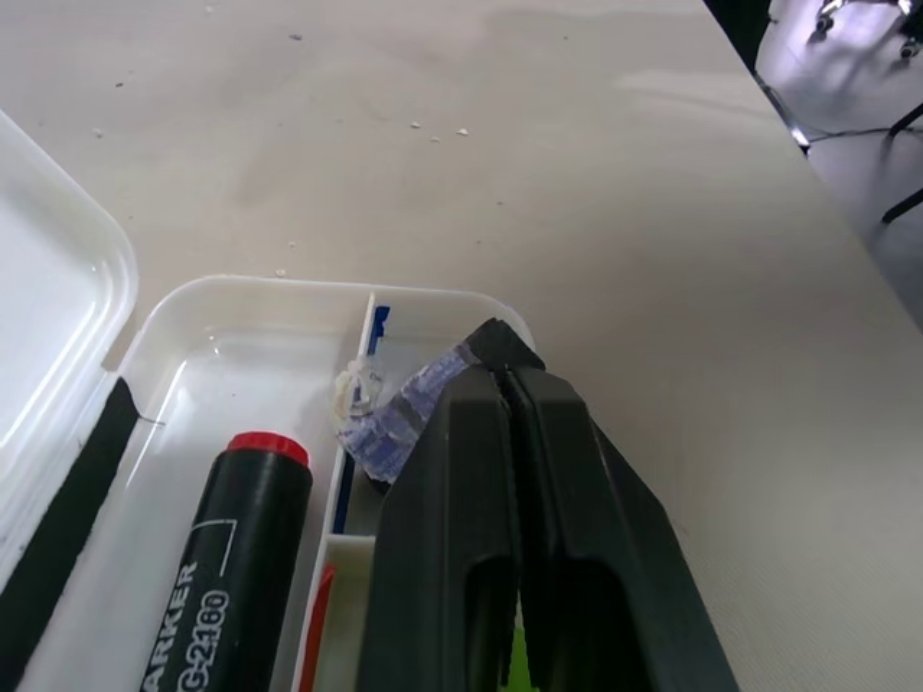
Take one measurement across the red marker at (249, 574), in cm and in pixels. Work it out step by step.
Physical size ≈ 1.9 cm
Edges: (184, 555), (289, 586)
Size in pixels = √((289 − 184)² + (586 − 555)²) = 109 px
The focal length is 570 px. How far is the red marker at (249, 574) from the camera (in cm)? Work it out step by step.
Distance from the camera = focal length × physical size / size in pixels = 570 × 1.9 / 109 = 9.9 cm
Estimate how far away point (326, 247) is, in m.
0.17
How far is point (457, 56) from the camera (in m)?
0.26
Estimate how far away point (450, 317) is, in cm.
15.0
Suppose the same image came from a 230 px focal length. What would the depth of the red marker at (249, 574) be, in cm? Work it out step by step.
Distance from the camera = focal length × physical size / size in pixels = 230 × 1.9 / 109 = 4.0 cm
